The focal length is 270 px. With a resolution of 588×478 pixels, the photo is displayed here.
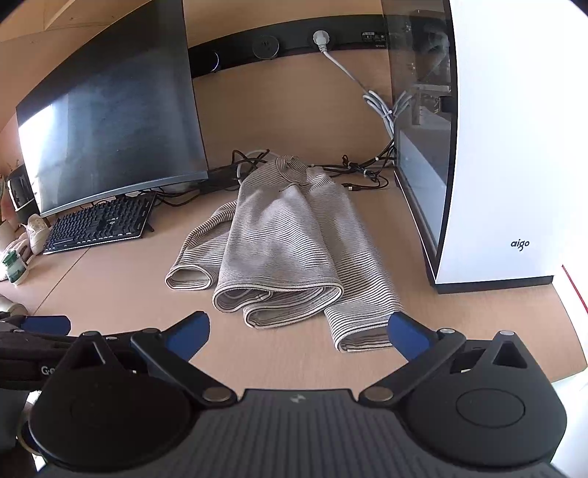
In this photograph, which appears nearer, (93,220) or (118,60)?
(118,60)

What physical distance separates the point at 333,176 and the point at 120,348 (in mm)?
608

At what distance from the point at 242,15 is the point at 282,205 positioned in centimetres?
45.0

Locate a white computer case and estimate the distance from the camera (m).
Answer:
(508, 147), 0.195 m

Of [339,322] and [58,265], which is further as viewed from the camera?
[58,265]

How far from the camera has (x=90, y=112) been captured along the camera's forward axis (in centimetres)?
42.1

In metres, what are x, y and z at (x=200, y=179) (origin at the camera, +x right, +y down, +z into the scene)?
(-0.183, -0.131, 0.495)

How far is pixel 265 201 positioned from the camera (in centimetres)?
50.6

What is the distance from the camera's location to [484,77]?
0.536ft

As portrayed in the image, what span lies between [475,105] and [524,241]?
0.175 metres

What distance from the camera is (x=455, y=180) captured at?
223 mm

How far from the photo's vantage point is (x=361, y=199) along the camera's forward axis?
1.776ft

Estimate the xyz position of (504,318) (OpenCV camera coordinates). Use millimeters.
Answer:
(249, 84, 268)

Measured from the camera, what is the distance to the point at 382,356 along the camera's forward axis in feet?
0.884

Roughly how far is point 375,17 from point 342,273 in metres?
0.528

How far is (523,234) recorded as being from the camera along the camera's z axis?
9.66 inches

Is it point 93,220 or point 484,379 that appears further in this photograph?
point 93,220

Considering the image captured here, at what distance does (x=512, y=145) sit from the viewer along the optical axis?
193mm
